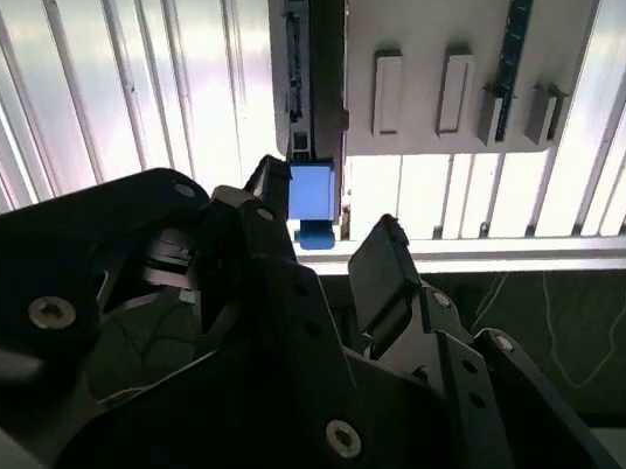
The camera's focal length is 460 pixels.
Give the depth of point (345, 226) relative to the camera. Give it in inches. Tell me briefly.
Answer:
15.8 in, roughly.
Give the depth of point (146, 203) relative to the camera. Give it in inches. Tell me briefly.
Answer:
Roughly 3.9 in from the viewpoint.
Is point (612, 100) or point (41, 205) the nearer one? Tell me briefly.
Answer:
Point (41, 205), it seems.
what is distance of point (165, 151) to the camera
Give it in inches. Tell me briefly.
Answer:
About 14.1 in from the camera.
